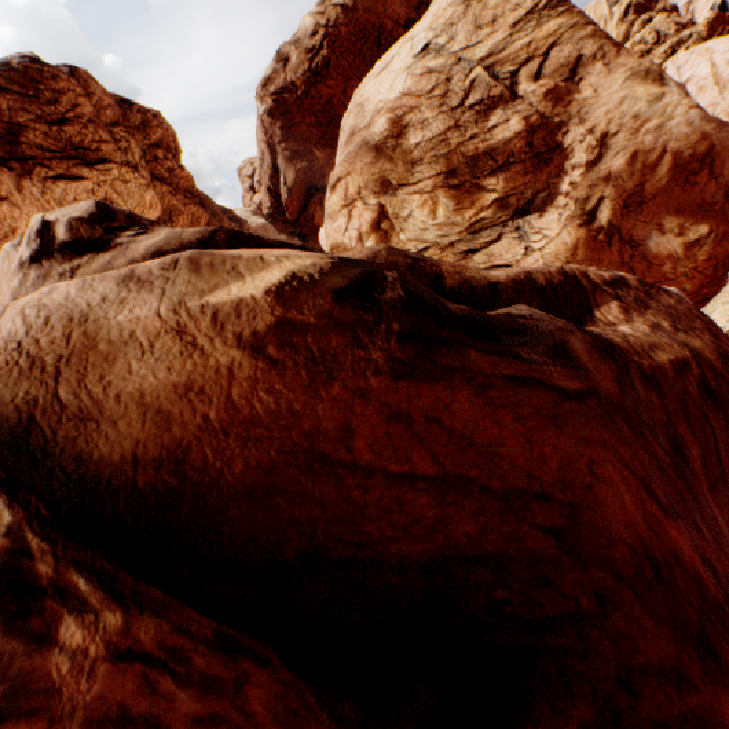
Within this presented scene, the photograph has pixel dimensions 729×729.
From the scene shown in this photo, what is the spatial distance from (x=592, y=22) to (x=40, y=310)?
35621 millimetres

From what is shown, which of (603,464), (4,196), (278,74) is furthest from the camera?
(278,74)

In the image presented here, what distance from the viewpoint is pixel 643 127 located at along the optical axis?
23312 millimetres

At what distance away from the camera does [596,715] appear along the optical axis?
3184 mm

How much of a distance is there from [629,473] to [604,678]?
171 centimetres

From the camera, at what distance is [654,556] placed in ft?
12.4

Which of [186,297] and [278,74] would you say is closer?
[186,297]

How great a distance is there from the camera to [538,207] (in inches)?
1033

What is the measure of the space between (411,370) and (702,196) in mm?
27866

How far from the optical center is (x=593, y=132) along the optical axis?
24.4 m

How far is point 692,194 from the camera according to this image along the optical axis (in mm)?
23174

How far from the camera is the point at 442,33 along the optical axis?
30.1 metres

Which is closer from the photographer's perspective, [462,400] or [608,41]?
[462,400]

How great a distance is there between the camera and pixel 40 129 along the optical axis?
23.8 metres

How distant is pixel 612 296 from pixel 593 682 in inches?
269

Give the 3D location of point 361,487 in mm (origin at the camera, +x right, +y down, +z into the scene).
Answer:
(-20, 916, 3268)

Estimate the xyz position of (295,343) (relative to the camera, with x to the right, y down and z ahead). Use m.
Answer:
(-0.55, -0.17, 3.53)

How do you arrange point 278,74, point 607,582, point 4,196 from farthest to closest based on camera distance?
point 278,74 > point 4,196 > point 607,582

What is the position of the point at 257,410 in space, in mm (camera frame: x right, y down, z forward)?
(-809, 353, 3388)

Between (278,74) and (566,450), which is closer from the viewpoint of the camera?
(566,450)

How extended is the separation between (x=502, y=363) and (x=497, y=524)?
4.69 ft

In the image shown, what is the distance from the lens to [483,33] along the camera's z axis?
28886 millimetres

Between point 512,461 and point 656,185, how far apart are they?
26765 millimetres
